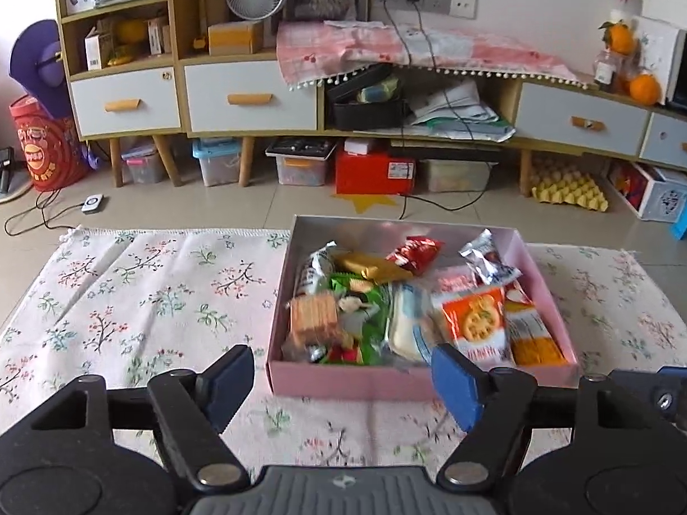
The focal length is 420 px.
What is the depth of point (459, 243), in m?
0.47
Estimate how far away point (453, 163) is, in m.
1.18
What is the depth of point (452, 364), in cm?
11.8
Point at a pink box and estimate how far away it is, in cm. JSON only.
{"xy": [372, 236], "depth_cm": 46.2}
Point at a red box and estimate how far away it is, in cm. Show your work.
Pixel: (375, 172)
Edges: (335, 171), (415, 172)
Span in pixels = sqrt((415 - 335)^2 + (172 - 171)^2) = 80 px
Real span ≈ 23.0 cm
Depth = focal length * real span / span in pixels = 420 * 23.0 / 80 = 120.8 cm
